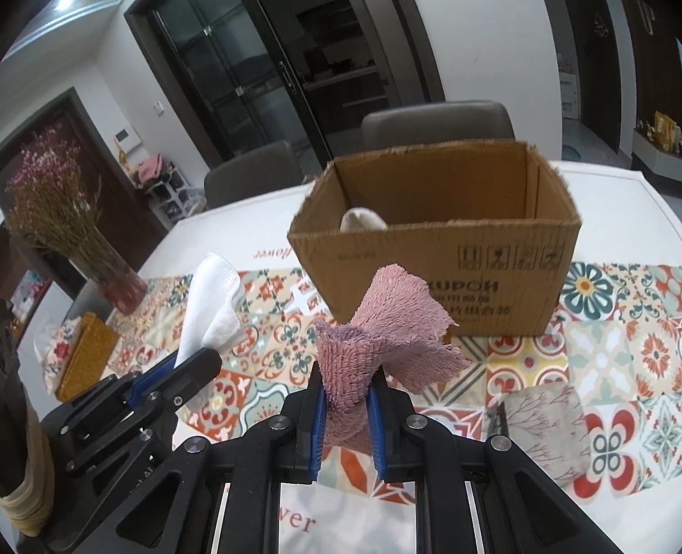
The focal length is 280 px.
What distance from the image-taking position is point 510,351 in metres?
0.238

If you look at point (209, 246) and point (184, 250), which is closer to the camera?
point (209, 246)

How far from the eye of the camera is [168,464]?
0.052 m

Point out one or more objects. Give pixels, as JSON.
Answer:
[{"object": "patterned tablecloth", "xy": [614, 346]}]

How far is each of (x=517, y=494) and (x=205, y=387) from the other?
159 mm

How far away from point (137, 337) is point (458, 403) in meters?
0.650

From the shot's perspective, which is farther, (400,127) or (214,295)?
(400,127)

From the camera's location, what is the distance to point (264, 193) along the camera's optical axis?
2.531ft

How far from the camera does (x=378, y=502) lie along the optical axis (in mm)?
186

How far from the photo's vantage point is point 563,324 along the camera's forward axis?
23.0cm

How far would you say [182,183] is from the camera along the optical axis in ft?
5.902

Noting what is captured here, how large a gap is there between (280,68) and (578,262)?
156.8cm

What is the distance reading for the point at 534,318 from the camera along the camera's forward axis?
21.1 centimetres

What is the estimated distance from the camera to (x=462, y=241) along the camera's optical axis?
6.94 inches

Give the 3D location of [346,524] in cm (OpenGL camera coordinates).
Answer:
(0.4, -22.2, -17.8)

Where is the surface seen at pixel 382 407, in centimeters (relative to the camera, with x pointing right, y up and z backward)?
(1.3, -4.1, -8.1)

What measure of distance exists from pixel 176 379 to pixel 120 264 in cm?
69.0

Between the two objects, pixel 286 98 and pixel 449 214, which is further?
pixel 286 98
